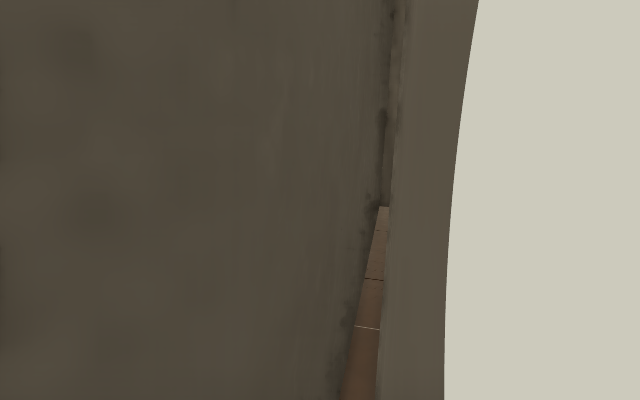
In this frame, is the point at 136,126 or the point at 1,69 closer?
the point at 1,69

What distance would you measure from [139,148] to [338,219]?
1.810 feet

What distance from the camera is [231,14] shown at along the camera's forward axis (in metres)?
0.19

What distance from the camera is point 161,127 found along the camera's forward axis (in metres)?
0.14

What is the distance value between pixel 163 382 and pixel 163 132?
115 mm

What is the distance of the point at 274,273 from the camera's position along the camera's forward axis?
0.994 ft

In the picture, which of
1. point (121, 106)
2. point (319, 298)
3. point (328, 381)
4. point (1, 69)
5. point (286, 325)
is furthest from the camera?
point (328, 381)

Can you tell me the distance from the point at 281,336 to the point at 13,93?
307 mm

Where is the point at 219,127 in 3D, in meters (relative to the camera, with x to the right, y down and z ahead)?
(-0.057, -0.041, 0.188)

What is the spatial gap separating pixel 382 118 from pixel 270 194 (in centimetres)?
226.9

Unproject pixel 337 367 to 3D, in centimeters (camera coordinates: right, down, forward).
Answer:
(4.5, 43.2, 86.0)

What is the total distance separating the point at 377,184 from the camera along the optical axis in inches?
97.67

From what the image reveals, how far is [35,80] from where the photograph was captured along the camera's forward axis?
0.298ft

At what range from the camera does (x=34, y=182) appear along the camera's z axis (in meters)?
0.09

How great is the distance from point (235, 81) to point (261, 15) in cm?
6.4

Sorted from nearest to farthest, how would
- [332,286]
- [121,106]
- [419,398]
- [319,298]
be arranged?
[419,398] → [121,106] → [319,298] → [332,286]

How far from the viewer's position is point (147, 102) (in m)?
0.13

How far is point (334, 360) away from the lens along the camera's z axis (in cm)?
78.7

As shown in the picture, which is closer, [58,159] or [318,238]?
[58,159]

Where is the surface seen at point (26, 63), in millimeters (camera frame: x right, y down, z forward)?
(-78, -36, 88)

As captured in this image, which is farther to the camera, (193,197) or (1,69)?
(193,197)

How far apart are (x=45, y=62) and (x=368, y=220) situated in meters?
1.65

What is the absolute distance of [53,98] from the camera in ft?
0.32
